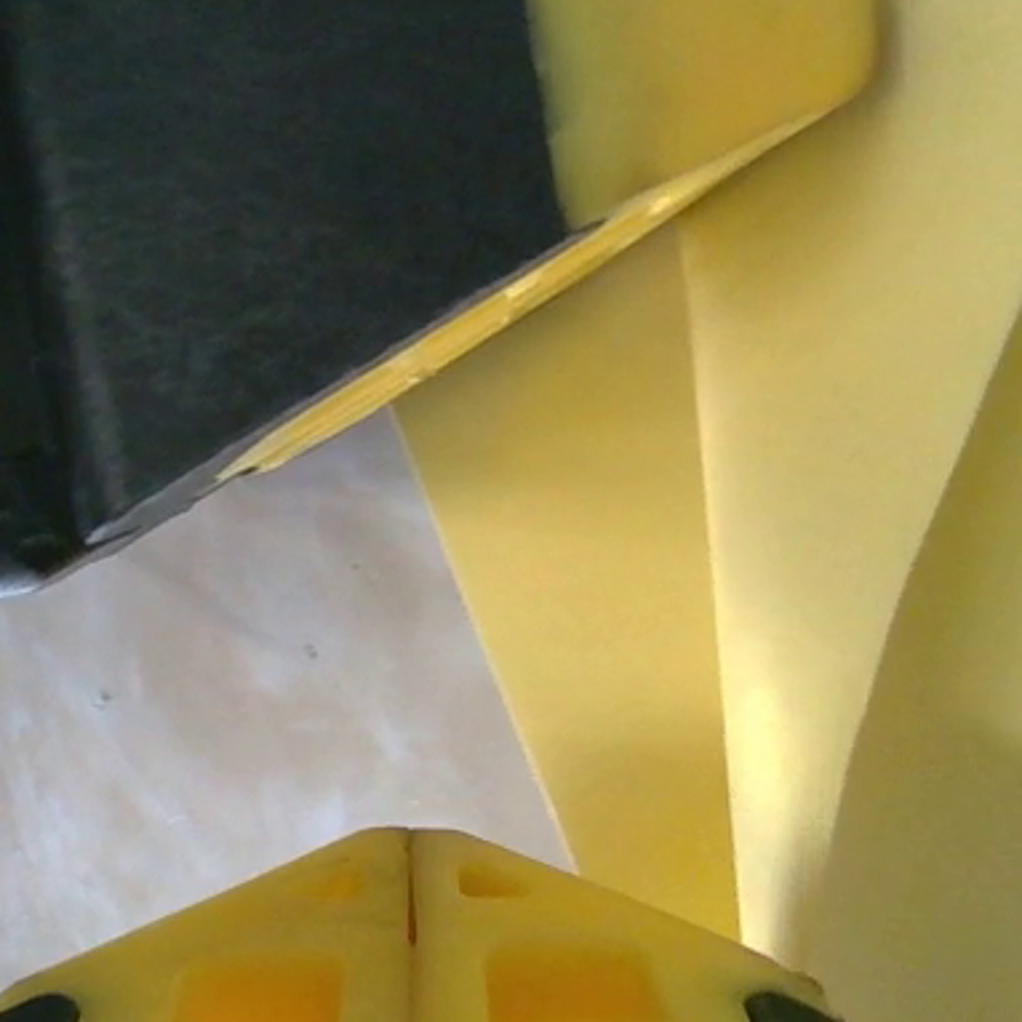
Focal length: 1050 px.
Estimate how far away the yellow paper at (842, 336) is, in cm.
9.3
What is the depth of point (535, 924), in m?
0.073
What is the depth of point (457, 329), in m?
0.078
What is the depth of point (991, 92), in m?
0.081
